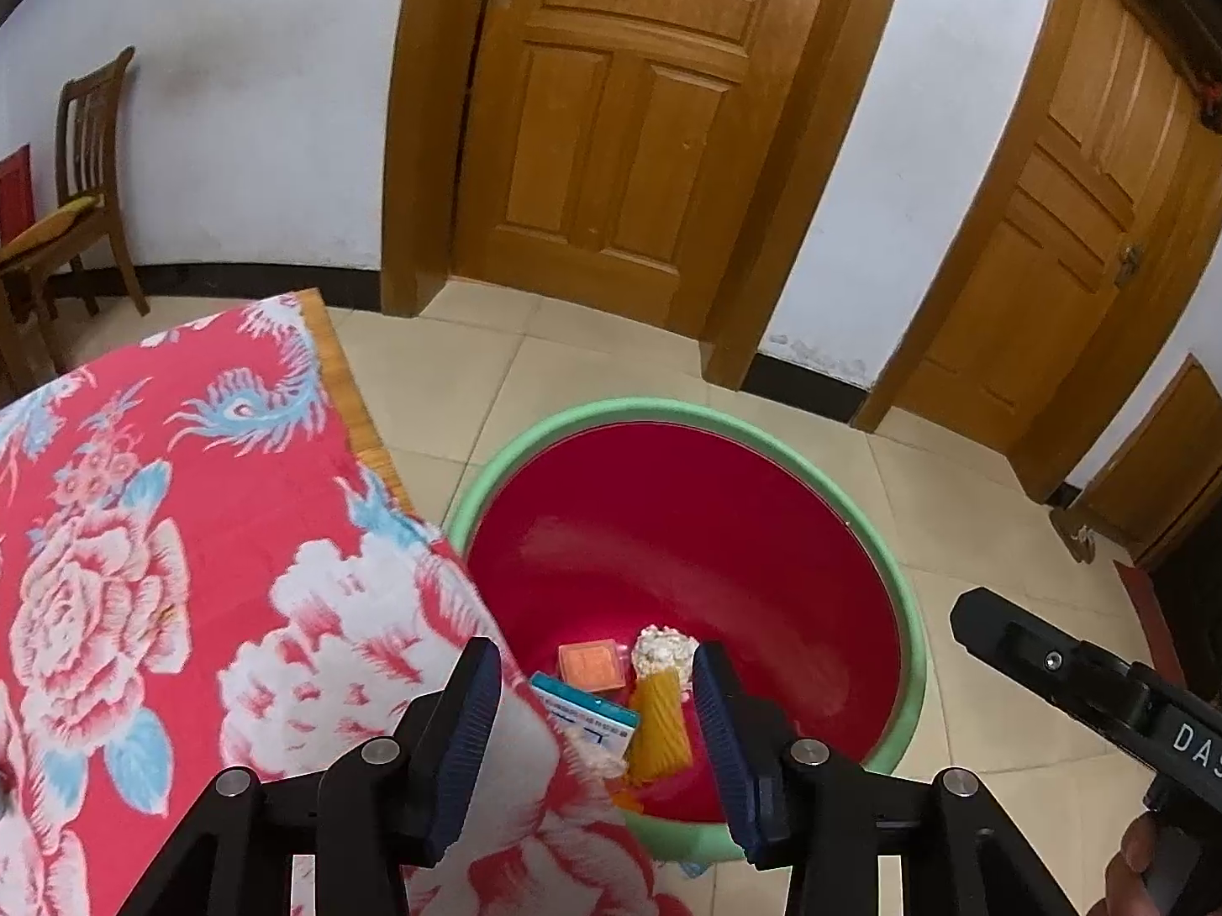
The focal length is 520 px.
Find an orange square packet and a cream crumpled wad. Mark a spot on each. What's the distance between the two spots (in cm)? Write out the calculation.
Orange square packet: at (590, 665), depth ≈ 41.3 cm
Cream crumpled wad: at (662, 649), depth ≈ 43.1 cm
Gap in the image plane ≈ 6.2 cm
Depth gap = 43.1 − 41.3 = 1.8 cm
Total distance = √(gap in the image plane² + depth gap²) = √(6.2² + 1.8²) = 6.5 cm
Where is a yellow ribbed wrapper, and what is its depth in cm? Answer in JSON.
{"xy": [659, 728], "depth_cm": 38.6}
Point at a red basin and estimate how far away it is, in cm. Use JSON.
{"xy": [697, 530], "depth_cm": 36.6}
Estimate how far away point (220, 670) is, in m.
0.139
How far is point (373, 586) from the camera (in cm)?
17.5
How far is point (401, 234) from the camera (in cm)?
106.7
